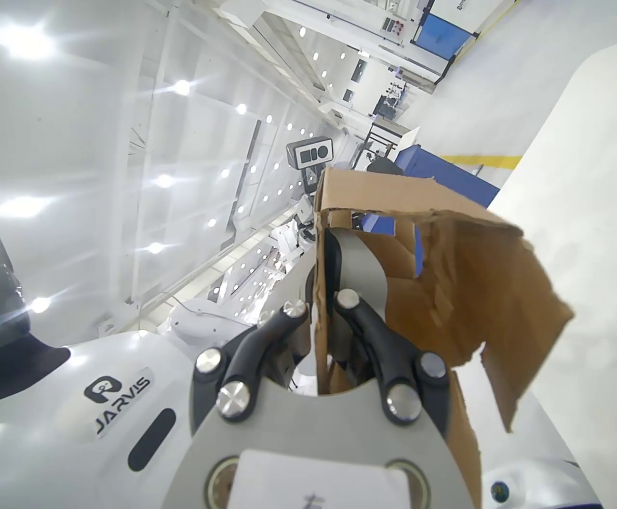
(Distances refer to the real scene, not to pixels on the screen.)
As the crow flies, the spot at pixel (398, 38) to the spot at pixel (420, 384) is 249.2 inches.
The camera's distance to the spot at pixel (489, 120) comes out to 89.0 inches.
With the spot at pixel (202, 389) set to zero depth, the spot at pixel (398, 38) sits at 176.3 inches.
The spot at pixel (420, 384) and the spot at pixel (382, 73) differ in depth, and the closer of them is the spot at pixel (420, 384).
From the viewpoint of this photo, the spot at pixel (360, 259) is 4.0 inches away.
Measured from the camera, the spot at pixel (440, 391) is 2.4 inches away.
